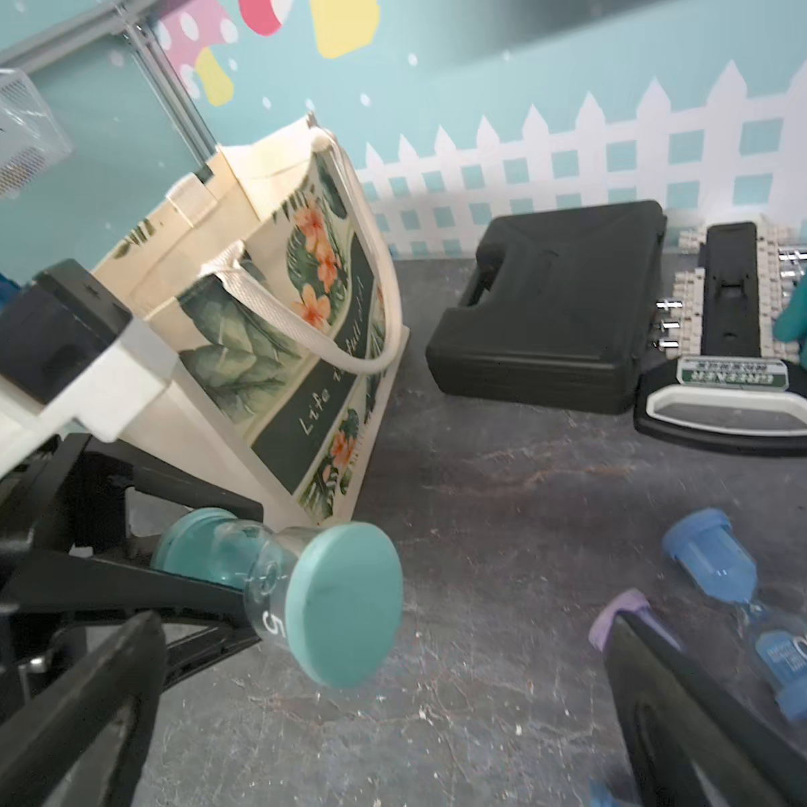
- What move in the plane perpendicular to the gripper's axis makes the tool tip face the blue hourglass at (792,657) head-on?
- Right 207 millimeters, down 129 millimeters
